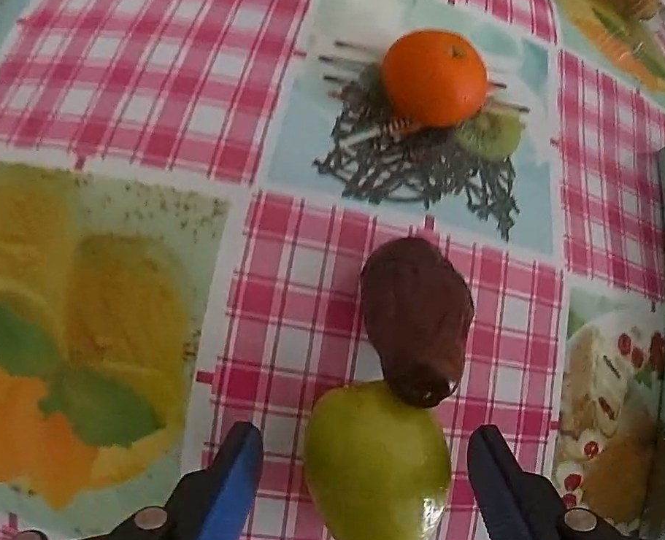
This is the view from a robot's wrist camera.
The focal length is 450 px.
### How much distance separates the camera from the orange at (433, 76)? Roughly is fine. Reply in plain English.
It's roughly 14 cm from the lens.

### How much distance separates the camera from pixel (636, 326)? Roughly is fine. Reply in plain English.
It's roughly 17 cm from the lens.

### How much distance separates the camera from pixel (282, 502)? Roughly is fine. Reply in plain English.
It's roughly 12 cm from the lens.

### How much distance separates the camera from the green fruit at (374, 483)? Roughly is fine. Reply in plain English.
It's roughly 10 cm from the lens.

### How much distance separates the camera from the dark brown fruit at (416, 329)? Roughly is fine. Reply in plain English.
It's roughly 10 cm from the lens.

